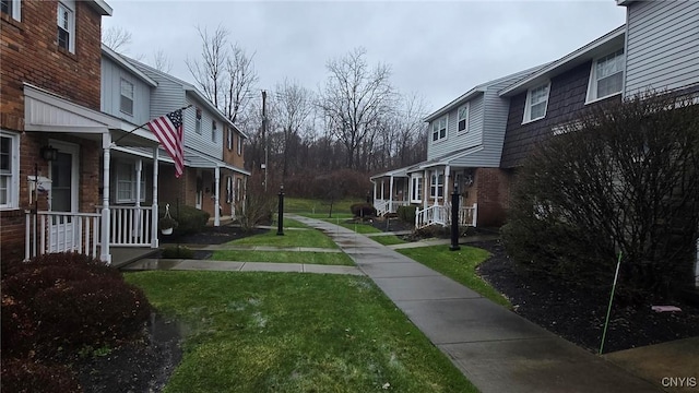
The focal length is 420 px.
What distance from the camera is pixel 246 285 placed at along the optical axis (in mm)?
7258

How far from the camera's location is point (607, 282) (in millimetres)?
5699

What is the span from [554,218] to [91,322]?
620cm

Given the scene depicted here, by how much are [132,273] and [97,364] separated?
422 cm

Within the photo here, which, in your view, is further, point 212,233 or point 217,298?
point 212,233

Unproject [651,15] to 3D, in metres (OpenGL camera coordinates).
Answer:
(6.59, 3.94, -9.10)

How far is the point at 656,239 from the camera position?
551 cm

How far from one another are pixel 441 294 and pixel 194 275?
15.0ft

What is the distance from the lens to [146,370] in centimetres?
398

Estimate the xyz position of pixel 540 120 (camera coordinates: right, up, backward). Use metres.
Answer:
(6.84, 2.72, -14.97)

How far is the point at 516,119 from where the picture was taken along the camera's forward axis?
1695 cm

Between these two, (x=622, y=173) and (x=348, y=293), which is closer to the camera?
(x=622, y=173)

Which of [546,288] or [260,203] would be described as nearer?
[546,288]

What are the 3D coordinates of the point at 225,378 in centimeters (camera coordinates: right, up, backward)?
(-112, -165, -378)

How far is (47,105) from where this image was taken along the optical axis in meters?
7.32

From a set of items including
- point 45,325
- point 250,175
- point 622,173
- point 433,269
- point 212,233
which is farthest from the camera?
point 250,175

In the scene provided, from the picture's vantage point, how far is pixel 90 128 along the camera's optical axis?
762 cm

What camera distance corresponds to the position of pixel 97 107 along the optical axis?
31.2ft

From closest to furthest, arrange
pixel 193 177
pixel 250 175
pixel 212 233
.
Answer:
pixel 212 233, pixel 193 177, pixel 250 175

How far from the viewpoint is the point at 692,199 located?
5.27 meters

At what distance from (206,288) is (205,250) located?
185 inches

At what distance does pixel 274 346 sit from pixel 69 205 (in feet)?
22.4

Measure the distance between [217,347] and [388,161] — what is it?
52.4m
